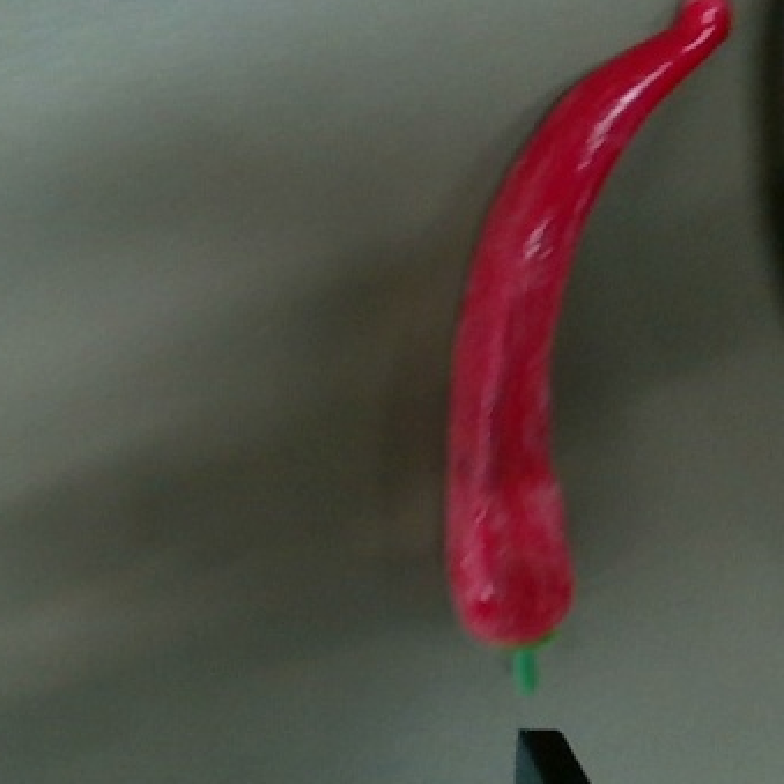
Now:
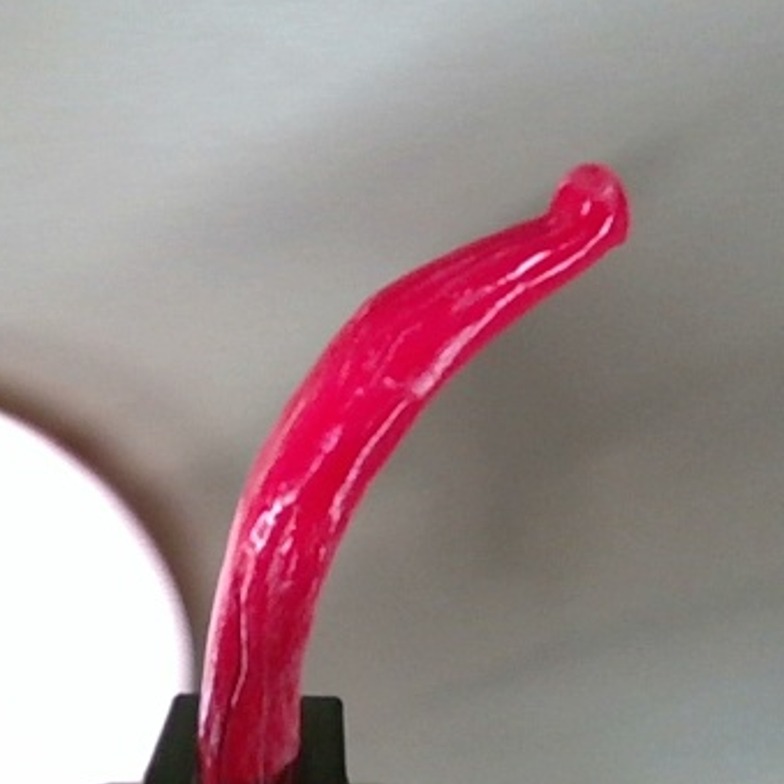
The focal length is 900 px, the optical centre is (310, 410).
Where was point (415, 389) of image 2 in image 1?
moved
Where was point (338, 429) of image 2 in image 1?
moved
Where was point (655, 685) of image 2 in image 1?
[346, 741]
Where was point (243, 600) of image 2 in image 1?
moved
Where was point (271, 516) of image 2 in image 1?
moved
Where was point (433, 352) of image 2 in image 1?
moved
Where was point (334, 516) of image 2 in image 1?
moved
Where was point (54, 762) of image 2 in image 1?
out of view
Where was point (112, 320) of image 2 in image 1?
out of view
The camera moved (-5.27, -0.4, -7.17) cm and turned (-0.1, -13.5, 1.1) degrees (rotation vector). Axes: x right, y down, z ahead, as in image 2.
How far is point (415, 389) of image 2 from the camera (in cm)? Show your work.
In image 1: it moved, so can't triangulate
Estimated depth ≈ 13.5 cm
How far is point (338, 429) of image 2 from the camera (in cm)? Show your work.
In image 1: it moved, so can't triangulate
Estimated depth ≈ 13.4 cm
